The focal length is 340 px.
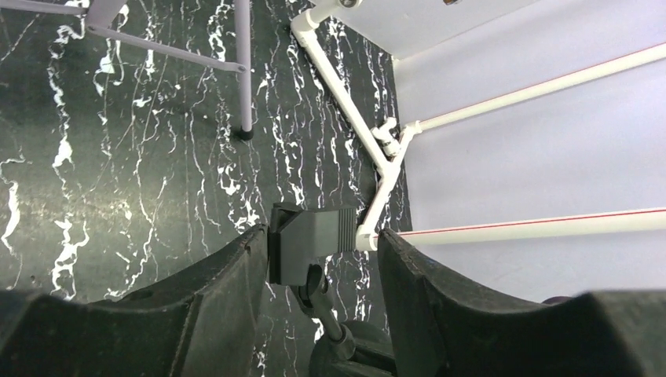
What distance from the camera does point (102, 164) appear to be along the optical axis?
1.156 feet

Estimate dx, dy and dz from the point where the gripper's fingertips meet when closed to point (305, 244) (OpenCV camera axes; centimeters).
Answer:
(-0.8, 0.7, 1.1)

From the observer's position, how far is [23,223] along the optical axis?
298 millimetres

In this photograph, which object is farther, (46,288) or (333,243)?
(46,288)

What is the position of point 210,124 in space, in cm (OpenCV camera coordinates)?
(-15.7, -9.1, 45.9)

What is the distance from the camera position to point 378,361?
32.4 centimetres

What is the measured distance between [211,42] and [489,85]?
622 mm

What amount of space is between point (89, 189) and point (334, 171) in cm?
40.3

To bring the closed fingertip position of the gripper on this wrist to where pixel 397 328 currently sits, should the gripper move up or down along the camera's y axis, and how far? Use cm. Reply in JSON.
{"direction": "down", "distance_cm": 2.4}

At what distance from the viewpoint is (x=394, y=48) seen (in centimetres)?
88.2

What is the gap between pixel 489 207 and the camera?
771mm

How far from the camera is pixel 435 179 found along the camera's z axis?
0.859m

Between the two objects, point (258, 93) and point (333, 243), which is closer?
point (333, 243)

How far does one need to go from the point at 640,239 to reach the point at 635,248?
0.019 meters

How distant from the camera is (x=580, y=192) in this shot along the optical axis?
2.168 ft

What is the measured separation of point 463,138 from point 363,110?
258 millimetres

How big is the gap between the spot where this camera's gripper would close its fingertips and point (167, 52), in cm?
29.3

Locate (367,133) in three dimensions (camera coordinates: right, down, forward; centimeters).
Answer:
(8.7, -12.4, 71.7)

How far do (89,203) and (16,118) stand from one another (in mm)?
94

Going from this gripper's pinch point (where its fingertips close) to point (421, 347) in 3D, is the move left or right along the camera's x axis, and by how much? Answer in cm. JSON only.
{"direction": "right", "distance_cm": 2.4}

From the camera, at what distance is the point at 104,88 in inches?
14.31

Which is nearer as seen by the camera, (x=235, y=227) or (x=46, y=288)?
(x=46, y=288)

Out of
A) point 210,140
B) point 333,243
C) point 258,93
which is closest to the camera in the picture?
point 333,243

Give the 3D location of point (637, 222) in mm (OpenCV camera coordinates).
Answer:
(363, 36, 392)

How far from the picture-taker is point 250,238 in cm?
12.3

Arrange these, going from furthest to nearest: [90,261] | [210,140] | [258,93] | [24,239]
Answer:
[258,93], [210,140], [90,261], [24,239]

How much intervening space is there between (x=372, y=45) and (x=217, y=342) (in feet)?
2.865
